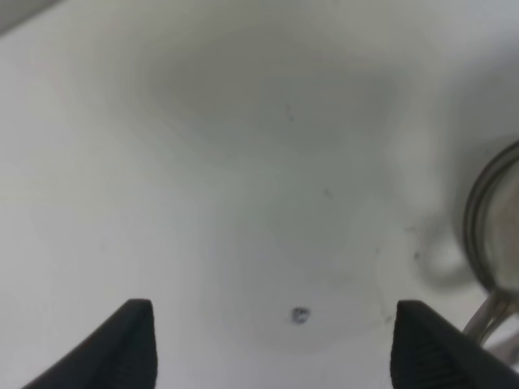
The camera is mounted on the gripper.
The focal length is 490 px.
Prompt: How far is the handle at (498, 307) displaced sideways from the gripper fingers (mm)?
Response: Right by 104 mm.

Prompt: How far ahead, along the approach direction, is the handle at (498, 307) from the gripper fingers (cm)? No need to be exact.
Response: 9 cm.

